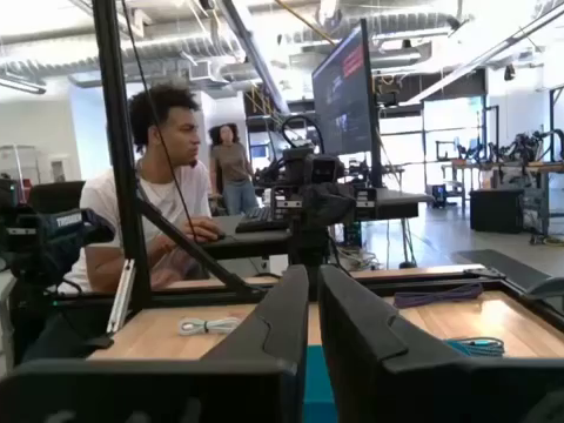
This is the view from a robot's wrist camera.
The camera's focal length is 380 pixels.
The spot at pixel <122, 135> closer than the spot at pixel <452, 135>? yes
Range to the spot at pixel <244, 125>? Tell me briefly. 5.2 metres, roughly.
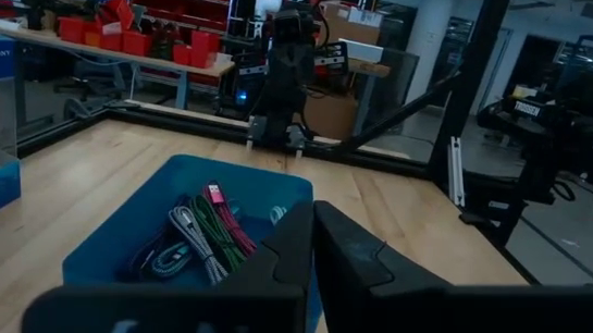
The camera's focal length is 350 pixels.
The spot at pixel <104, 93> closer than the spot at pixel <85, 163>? no
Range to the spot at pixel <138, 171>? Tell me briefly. 0.5 metres, roughly.
